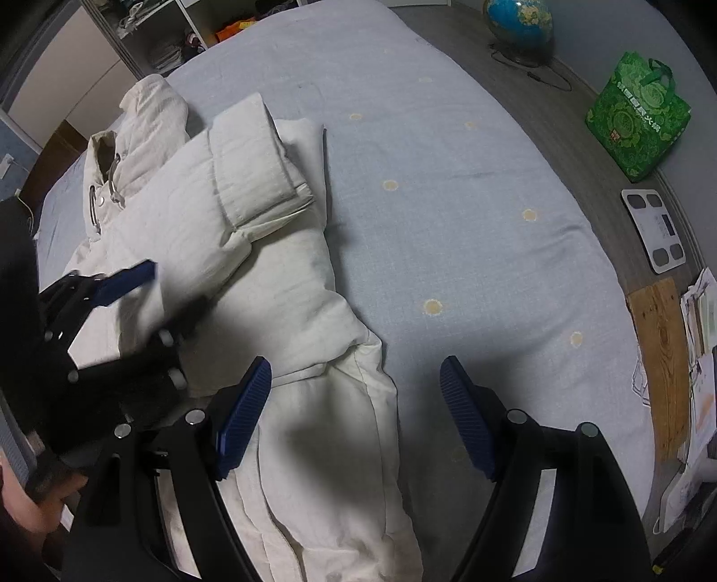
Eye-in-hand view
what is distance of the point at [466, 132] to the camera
0.242 m.

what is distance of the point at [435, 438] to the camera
0.171 m.

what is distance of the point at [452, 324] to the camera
0.192 m.

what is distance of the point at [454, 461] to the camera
0.163 m.

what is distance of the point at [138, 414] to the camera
0.093 m.

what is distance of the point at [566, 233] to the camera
0.192 m.

